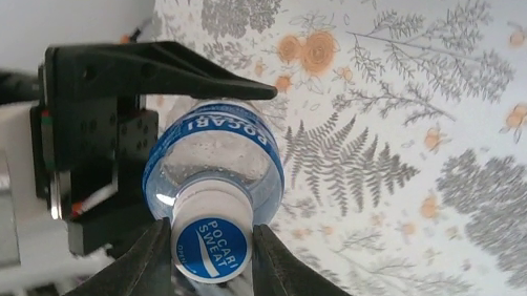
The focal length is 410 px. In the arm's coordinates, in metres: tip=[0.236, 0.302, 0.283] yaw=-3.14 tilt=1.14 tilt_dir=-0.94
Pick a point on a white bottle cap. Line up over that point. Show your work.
White bottle cap: pixel (212, 222)
Going straight down, the gripper lands at: (495, 192)
Error right in the image ≈ 0.011 m, ignoring height (the point only appears left of the landing spot because of the viewpoint)
Error up in the image ≈ 0.005 m, ignoring height (the point only appears below the landing spot because of the viewpoint)
Image right, in the arm's axes = (cos(yaw), sin(yaw)) = (cos(-3.14), sin(-3.14)) = (-1.000, -0.002)
Image up, in the arm's axes = (-sin(yaw), cos(yaw)) = (0.002, -1.000)
Move = error right × image right + error up × image up = 0.011 × (-1.000, -0.002) + 0.005 × (0.002, -1.000) = (-0.011, -0.005) m
Goal = tip + move = (0.236, 0.302) + (-0.011, -0.005) = (0.225, 0.297) m
Distance to move = √((-0.011)² + (-0.005)²) = 0.012 m
Lined up already (within 0.02 m)? 0.012 < 0.02, so yes
